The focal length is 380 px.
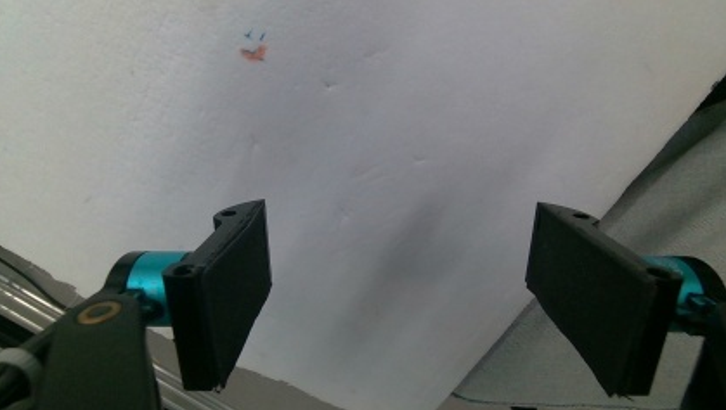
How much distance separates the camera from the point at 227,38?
13.4cm

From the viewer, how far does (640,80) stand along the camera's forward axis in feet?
0.415

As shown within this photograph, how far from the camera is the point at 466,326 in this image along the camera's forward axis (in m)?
0.156

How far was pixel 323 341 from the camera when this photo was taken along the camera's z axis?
0.163 meters

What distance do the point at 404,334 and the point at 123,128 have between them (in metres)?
0.140

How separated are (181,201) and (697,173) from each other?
0.653ft

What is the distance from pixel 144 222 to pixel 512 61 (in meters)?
0.155

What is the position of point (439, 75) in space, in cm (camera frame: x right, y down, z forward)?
(2.7, -4.5, 13.1)

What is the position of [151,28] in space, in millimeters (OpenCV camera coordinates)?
(-76, -64, 135)

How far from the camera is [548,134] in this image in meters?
0.133

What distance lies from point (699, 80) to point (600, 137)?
34mm

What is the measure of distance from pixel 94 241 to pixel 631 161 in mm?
214

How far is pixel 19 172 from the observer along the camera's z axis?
0.503 feet

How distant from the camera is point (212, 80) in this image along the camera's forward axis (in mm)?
138

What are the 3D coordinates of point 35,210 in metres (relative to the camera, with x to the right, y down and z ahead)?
(-0.139, 0.002, 0.158)

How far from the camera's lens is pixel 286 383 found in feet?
0.559

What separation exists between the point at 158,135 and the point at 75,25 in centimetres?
4.8

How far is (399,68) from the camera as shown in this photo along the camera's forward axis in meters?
0.132

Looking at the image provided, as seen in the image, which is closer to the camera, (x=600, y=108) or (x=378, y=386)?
(x=600, y=108)

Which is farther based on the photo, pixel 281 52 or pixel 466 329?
pixel 466 329
